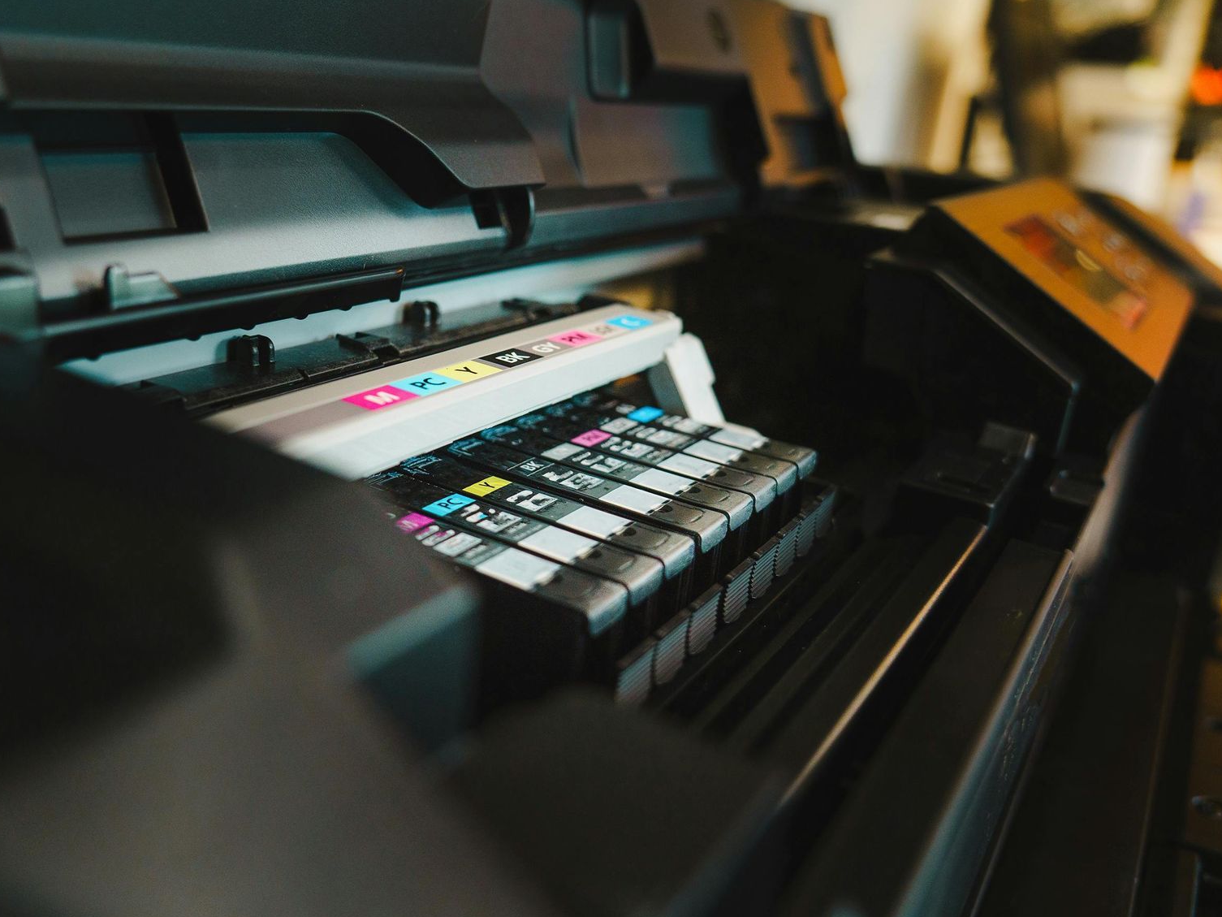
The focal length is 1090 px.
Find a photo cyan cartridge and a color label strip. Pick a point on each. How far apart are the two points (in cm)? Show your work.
Photo cyan cartridge: pixel (524, 534), depth: about 21.3 cm
Color label strip: pixel (492, 365), depth: about 24.9 cm
Difference across the image: about 3.5 cm
Depth difference = 24.9 - 21.3 = 3.6 cm
Straight-line distance = sqrt(difference across the image^2 + depth difference^2) = sqrt(3.5^2 + 3.6^2) = 5.0 cm
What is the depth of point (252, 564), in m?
0.14
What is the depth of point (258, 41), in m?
0.23
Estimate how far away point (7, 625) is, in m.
0.14
